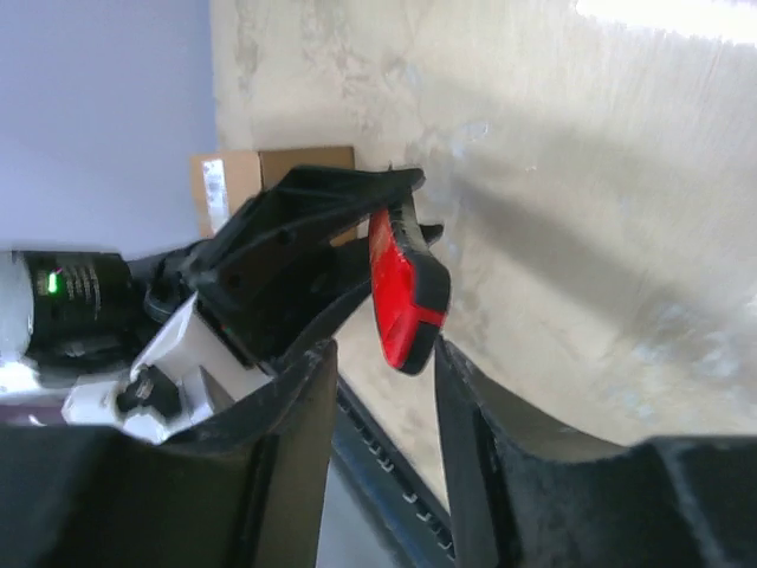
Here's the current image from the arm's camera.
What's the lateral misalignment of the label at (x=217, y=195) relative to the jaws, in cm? Left by 18.4 cm.
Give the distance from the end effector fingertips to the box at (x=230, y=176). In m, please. 0.363 m.
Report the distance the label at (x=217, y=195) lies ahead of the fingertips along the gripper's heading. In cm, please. 31.7 cm.
